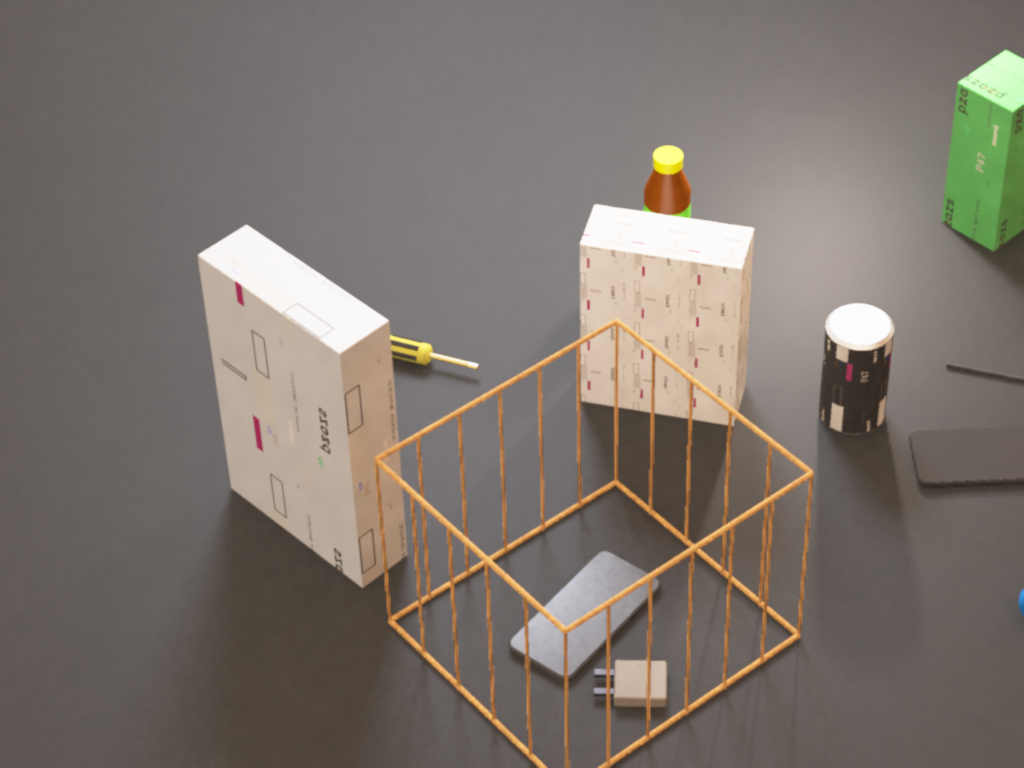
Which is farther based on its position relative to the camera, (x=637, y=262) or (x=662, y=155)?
(x=662, y=155)

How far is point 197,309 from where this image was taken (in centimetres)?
266.9

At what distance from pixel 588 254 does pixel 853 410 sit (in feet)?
1.01

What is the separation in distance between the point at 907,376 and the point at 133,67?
101.5 cm

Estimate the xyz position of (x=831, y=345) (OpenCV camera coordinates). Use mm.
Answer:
(309, -37, 2443)

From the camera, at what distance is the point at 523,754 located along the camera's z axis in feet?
7.31

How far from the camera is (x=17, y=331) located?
265.1 centimetres

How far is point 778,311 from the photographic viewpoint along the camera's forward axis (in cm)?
264.4

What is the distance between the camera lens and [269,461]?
238.1 centimetres

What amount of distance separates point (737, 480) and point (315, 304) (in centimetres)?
49.5

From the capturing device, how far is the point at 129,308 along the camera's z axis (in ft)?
8.77

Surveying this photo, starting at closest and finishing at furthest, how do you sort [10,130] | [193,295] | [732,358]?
[732,358] < [193,295] < [10,130]

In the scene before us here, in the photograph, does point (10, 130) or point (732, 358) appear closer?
point (732, 358)

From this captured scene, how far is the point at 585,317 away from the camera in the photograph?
2.47 meters

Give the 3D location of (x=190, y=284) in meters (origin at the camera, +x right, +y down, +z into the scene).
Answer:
(-0.344, -0.106, 2.699)

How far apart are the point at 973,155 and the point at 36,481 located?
40.34 inches

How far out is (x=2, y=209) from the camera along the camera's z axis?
279.8cm
